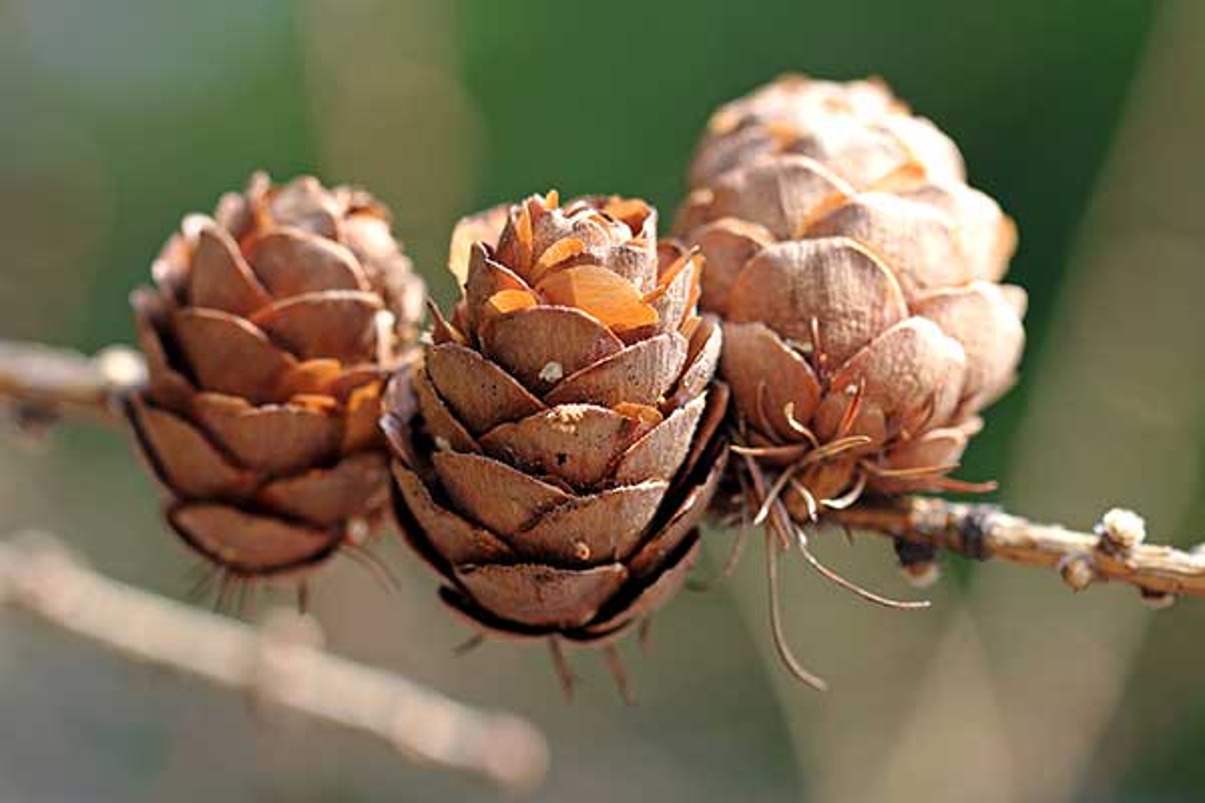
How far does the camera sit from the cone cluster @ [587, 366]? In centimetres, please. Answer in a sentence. The cone cluster @ [587, 366] sits about 12.5 cm away.
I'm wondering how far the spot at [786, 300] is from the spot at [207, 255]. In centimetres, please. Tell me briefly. 4.1 cm or so.
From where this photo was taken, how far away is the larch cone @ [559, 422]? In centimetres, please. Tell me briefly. Around 12.4 cm.
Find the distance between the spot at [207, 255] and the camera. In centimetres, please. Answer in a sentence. It's 14.3 cm away.
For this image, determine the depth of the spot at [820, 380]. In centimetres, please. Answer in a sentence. It's roughly 13.2 cm from the lens.
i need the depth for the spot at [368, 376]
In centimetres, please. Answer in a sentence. It's 14.1 cm away.
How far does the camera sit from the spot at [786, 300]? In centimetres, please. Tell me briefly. Approximately 13.3 cm.
